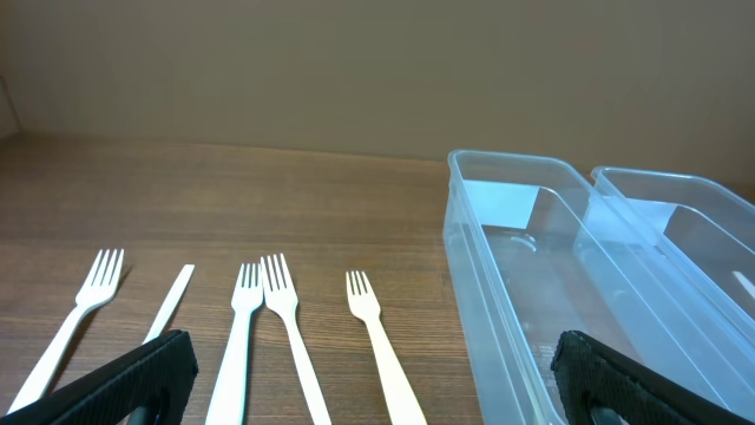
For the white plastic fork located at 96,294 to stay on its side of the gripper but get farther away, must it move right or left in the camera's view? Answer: left
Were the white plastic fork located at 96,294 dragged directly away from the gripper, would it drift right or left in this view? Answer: left
